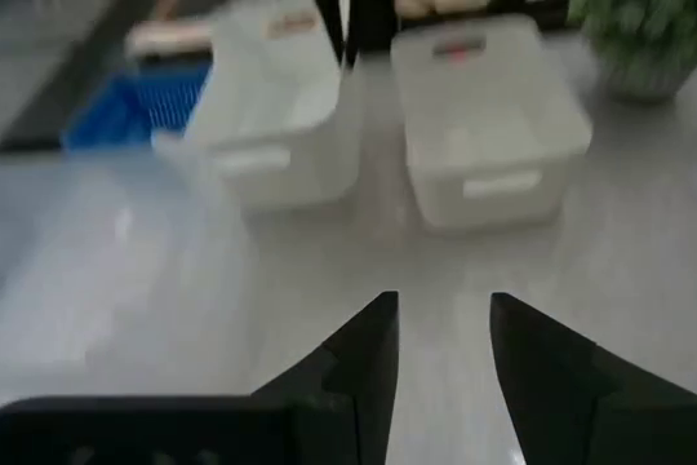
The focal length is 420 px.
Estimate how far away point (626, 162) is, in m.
0.383
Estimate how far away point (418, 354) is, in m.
0.300
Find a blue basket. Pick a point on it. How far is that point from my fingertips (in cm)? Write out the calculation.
Where the fingertips would meet: at (446, 309), depth ≈ 11.0 cm
Blue basket: at (143, 102), depth ≈ 48.4 cm
Forward = object depth - fingertip depth = 48.4 - 11.0 = 37.4 cm
Right of the fingertips ≈ -31.9 cm
Down from the fingertips ≈ -17.5 cm
Distance = sqrt(forward^2 + right^2 + down^2) = sqrt(37.4^2 + (-31.9)^2 + (-17.5)^2) = 52.2 cm
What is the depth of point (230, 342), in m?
0.322
